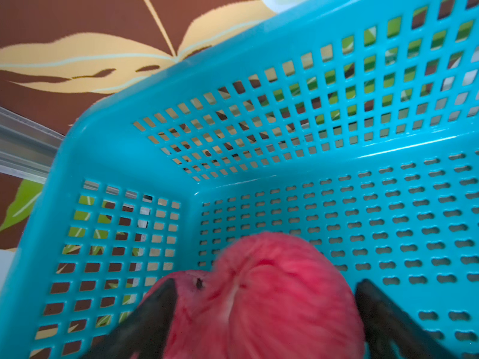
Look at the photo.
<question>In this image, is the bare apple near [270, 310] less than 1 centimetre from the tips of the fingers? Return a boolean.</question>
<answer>false</answer>
